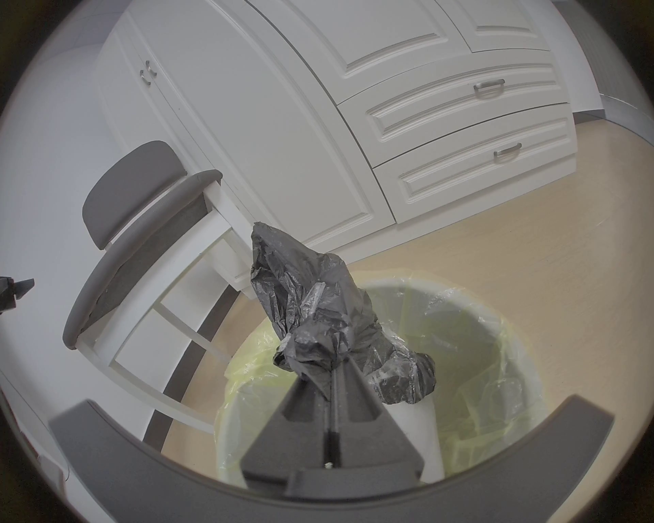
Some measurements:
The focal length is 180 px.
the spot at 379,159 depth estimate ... 40.6cm.
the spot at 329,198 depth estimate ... 49.5cm.
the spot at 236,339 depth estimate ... 67.2cm.
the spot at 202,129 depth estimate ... 39.0cm.
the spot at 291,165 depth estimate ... 44.8cm.
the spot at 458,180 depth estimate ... 39.5cm.
